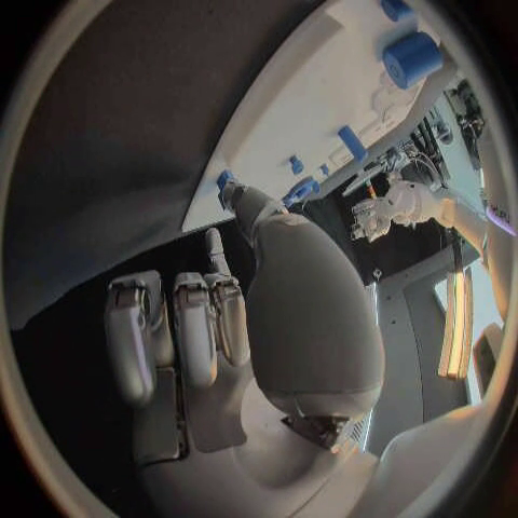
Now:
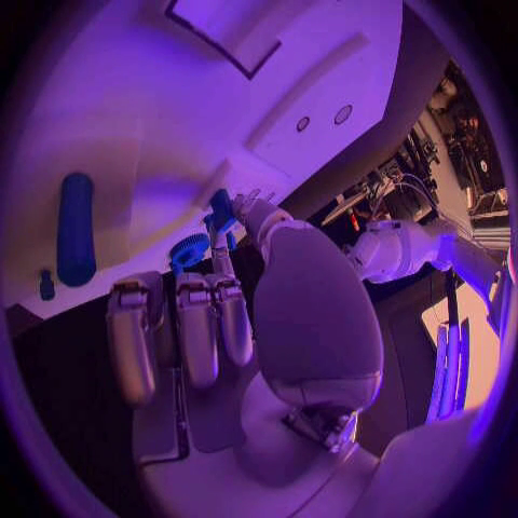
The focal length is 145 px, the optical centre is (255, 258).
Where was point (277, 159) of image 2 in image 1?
[363, 141]
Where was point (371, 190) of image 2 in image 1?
[389, 163]
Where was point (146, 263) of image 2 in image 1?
[281, 190]
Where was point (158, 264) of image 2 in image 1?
[280, 195]
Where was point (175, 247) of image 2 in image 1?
[300, 182]
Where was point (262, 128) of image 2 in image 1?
[366, 129]
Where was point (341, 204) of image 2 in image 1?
[361, 176]
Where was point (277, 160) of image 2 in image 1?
[363, 141]
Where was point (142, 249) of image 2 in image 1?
[295, 176]
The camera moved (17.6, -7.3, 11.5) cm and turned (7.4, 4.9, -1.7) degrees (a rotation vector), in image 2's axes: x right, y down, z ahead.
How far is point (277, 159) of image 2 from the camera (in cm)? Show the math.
Same point in image 1: (363, 141)
Lens distortion: too large to triangulate
Estimated depth ≈ 12.6 cm
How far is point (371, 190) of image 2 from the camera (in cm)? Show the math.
Same point in image 1: (389, 163)
Lens distortion: too large to triangulate
Estimated depth ≈ 108.6 cm
